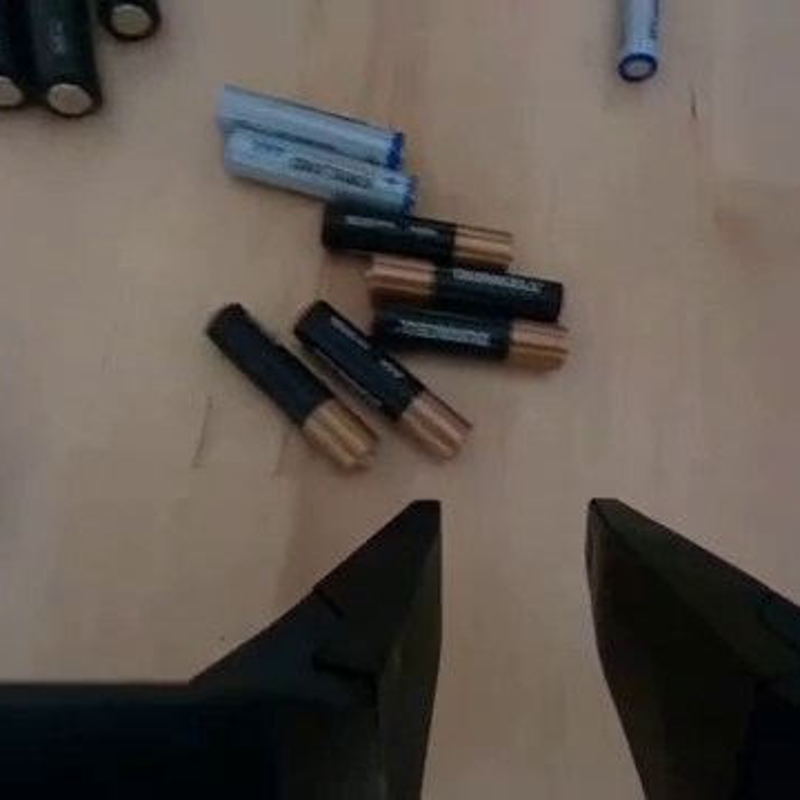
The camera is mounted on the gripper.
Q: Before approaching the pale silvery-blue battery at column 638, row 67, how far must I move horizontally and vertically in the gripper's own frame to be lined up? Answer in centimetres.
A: 4.0 right; 7.4 up
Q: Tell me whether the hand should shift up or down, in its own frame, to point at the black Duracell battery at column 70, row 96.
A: up
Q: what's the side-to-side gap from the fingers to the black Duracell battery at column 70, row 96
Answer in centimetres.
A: 9.2 left
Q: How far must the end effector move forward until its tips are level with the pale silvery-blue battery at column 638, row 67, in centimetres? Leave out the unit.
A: 10.7
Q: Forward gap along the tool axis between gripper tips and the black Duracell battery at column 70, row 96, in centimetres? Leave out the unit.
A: 7.4
